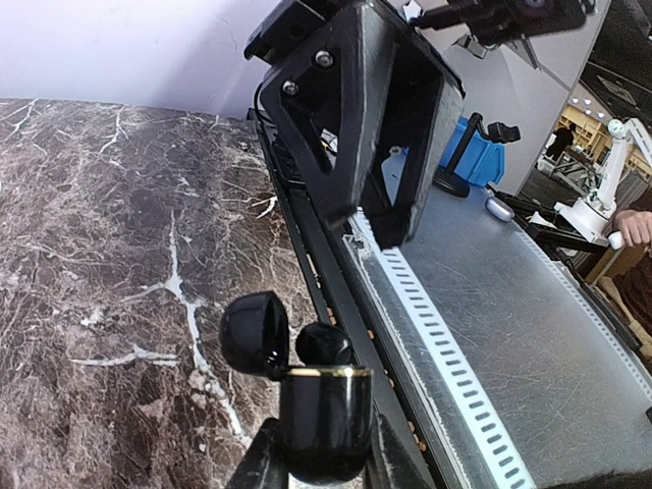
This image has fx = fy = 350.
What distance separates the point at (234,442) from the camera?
It's 17.4 cm away.
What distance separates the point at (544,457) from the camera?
It's 21.0 cm away.
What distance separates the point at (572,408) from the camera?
It's 26.4 cm away.
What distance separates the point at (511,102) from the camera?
It's 100.4 cm away.
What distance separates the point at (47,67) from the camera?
It's 46.2 cm away.
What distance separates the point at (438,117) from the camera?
It's 13.1 cm away.
